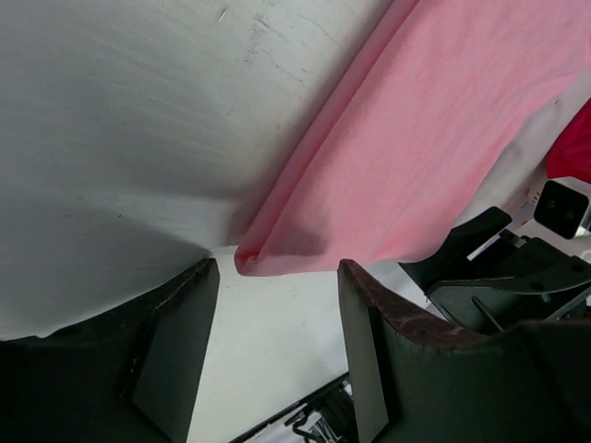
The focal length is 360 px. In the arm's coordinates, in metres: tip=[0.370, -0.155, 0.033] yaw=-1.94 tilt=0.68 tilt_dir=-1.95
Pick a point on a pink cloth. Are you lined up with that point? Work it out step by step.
Pink cloth: pixel (446, 80)
Spot straight below the gripper: (273, 263)
Gap right in the image: about 0.089 m
Gap up in the image: about 0.050 m
Image right, in the arm's axes = (cos(yaw), sin(yaw)) = (cos(-1.94), sin(-1.94)) = (-0.361, -0.933)
Image up, in the arm's axes = (-sin(yaw), cos(yaw)) = (0.933, -0.361)
Move = gap right * image right + gap up * image up = 0.089 * (-0.361, -0.933) + 0.050 * (0.933, -0.361) = (0.015, -0.101) m
Target = tip + move = (0.370, -0.155) + (0.015, -0.101) = (0.385, -0.256) m
Length of the move = sqrt(0.015^2 + (-0.101)^2) = 0.102 m
Lined up (within 0.02 m)? 0.102 >= 0.02, so no
